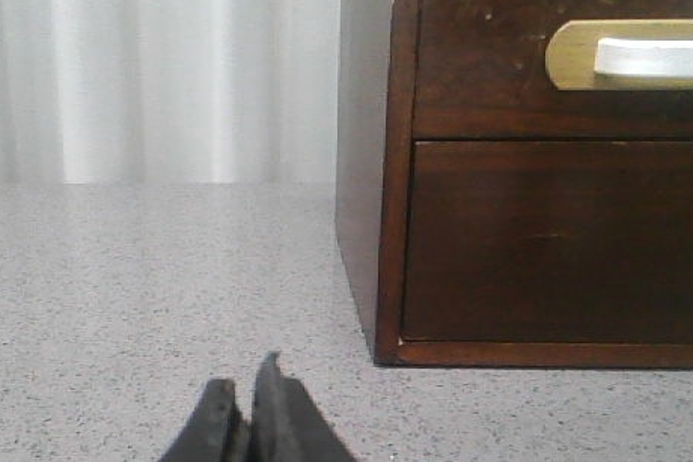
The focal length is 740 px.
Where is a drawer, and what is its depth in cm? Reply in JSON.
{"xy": [582, 243], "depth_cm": 34.9}
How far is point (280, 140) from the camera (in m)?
0.772
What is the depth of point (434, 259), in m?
0.354
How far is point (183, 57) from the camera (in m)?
0.739
